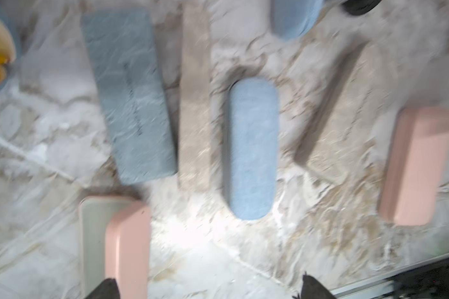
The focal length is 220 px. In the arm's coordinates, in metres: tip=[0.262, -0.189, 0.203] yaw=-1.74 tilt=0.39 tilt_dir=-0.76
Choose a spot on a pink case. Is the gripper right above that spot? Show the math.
Pink case: at (424, 128)
Going straight down, the gripper lands at: (176, 183)
Error right in the picture: about 0.354 m
Error up in the picture: about 0.066 m
Picture right, in the arm's axes = (cos(yaw), sin(yaw)) = (cos(-1.74), sin(-1.74)) = (-0.168, -0.986)
Picture up, in the arm's axes = (-sin(yaw), cos(yaw)) = (0.986, -0.168)
Move = error right * picture right + error up * picture up = 0.354 * (-0.168, -0.986) + 0.066 * (0.986, -0.168) = (0.006, -0.360) m
Target = tip + move = (0.262, -0.189) + (0.006, -0.360) = (0.268, -0.549) m
Distance to move = sqrt(0.006^2 + (-0.360)^2) = 0.360 m
Lined up (within 0.02 m)? 0.360 >= 0.02, so no
